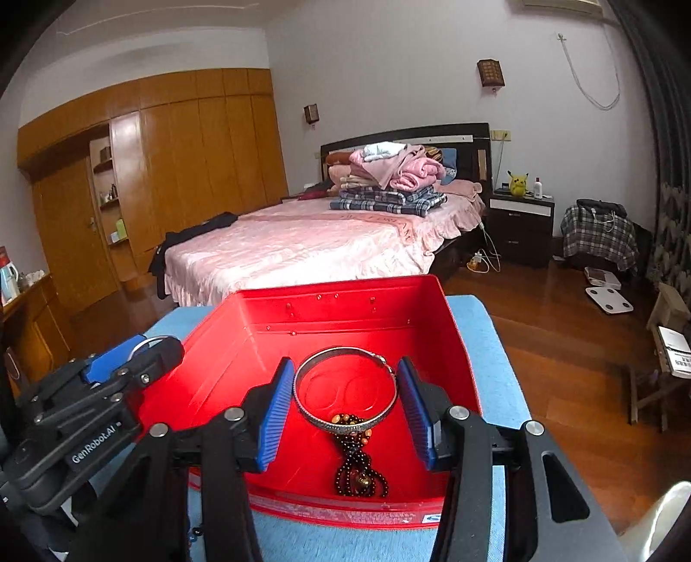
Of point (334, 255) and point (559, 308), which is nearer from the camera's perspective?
point (334, 255)

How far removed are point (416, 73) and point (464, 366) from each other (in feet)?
8.72

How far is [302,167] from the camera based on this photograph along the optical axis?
3238mm

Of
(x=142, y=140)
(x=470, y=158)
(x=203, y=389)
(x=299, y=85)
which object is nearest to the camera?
(x=203, y=389)

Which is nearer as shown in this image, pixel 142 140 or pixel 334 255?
pixel 334 255

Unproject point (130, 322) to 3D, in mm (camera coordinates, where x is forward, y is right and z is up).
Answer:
(1749, -1879, -241)

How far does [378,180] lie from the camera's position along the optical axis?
1.21m

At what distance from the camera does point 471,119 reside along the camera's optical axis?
5.473ft

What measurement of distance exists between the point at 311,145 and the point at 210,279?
2.87 metres

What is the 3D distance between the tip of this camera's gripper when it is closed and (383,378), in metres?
0.13

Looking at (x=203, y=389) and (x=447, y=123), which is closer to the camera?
(x=203, y=389)

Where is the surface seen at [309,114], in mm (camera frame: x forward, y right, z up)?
(2678, -449, 2203)

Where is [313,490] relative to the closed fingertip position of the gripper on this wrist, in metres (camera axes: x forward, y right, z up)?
(0.022, -0.024, -0.103)

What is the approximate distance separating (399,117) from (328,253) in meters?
2.09

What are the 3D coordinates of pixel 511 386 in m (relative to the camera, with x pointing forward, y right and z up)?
(0.203, 0.155, -0.085)

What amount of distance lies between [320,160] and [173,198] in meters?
1.84

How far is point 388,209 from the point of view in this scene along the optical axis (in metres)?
1.26

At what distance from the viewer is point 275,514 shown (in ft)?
0.41

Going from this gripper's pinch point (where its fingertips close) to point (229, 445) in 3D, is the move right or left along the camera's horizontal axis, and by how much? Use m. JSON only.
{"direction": "left", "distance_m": 0.033}

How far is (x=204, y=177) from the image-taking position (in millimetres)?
2667

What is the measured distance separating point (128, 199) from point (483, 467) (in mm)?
3313

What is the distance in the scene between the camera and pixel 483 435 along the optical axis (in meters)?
0.06

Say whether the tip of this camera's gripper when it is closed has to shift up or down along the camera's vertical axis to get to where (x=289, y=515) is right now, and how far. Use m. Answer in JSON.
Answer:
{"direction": "down", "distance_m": 0.099}

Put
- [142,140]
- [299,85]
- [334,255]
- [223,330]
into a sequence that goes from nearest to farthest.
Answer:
1. [223,330]
2. [334,255]
3. [142,140]
4. [299,85]

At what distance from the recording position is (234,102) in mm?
2592

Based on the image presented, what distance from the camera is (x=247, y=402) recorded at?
0.274 ft

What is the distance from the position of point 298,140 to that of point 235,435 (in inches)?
146.70
